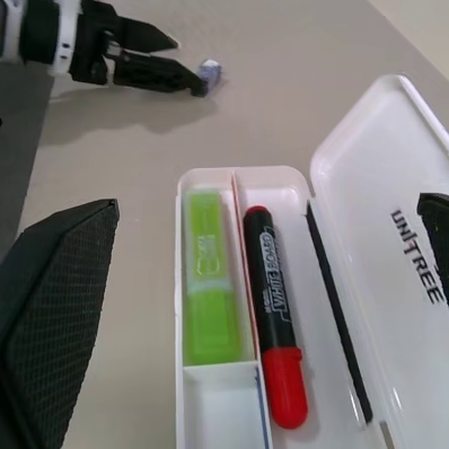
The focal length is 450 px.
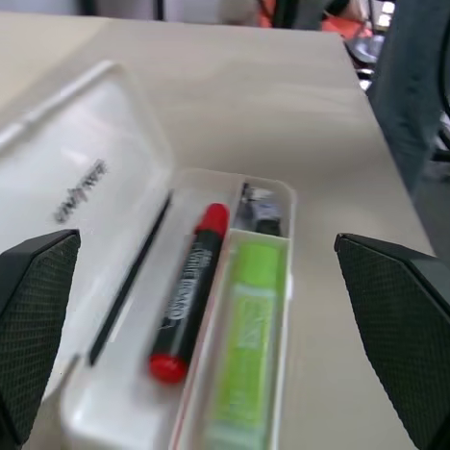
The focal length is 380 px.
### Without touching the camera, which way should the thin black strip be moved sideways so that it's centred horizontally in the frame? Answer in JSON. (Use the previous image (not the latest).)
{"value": "left"}

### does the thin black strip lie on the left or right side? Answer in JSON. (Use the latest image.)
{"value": "left"}

